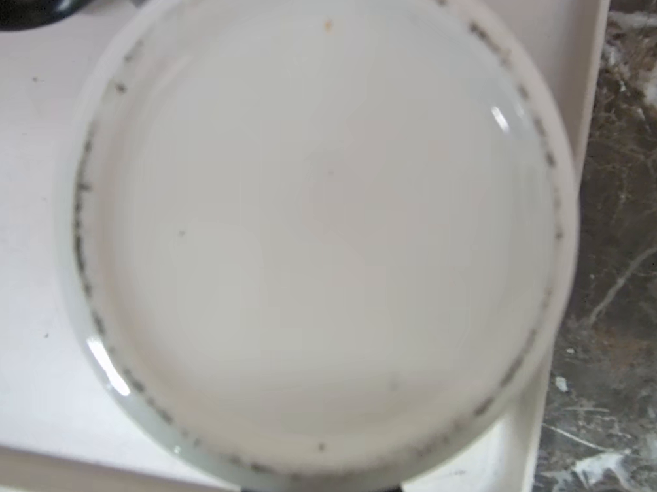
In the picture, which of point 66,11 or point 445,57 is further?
point 66,11

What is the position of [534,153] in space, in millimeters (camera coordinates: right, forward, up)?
(30, 65, 13)

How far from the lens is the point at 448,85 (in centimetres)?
6.4

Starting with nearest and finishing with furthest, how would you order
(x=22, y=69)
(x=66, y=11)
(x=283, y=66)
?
(x=283, y=66) < (x=66, y=11) < (x=22, y=69)

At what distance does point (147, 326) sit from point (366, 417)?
3.4 centimetres

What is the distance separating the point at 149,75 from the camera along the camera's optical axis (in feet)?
0.199

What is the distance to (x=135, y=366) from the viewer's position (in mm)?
63

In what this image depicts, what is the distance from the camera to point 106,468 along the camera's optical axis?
0.165m

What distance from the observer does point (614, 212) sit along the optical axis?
0.501 feet

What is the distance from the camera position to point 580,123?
0.139 m

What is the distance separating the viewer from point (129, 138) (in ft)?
0.202

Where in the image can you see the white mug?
(320, 214)

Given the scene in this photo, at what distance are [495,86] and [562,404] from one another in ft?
0.442

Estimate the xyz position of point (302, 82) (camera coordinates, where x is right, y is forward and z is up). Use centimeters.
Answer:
(-0.4, 6.3, 2.3)

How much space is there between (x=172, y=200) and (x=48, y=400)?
0.465 ft

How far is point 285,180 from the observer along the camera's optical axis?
0.213 feet

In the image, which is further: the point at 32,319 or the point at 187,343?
the point at 32,319

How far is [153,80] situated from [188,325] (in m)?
0.034
